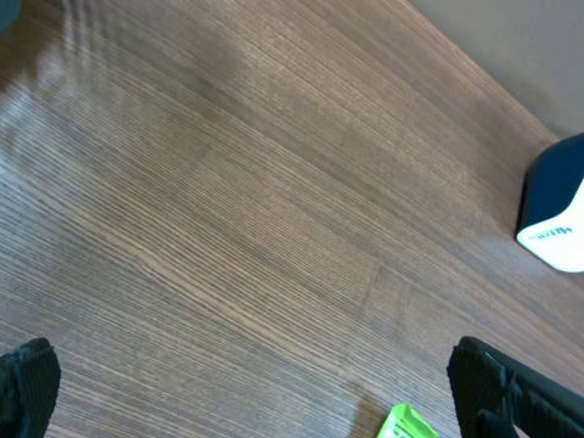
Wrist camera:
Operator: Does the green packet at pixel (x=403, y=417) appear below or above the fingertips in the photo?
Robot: In the photo, the green packet at pixel (x=403, y=417) is below the fingertips.
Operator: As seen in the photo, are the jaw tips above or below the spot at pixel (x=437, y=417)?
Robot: In the photo, the jaw tips are above the spot at pixel (x=437, y=417).
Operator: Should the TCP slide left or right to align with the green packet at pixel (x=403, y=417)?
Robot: I'm going with right.
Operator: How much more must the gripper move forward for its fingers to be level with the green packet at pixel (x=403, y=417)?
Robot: 11.4 cm ahead.
